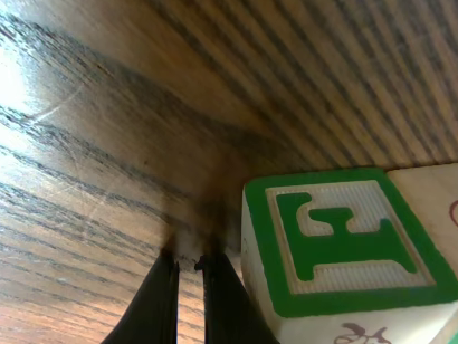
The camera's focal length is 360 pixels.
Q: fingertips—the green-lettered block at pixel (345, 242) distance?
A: 44 mm
